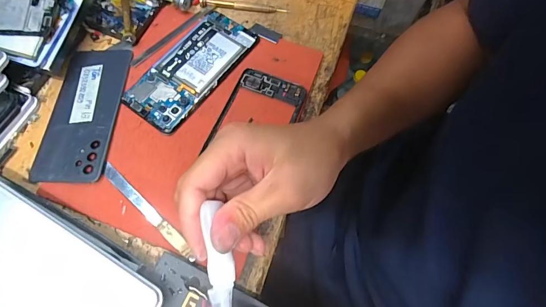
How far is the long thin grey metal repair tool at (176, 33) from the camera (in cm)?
41.4
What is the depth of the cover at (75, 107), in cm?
36.7
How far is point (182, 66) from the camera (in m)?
0.376
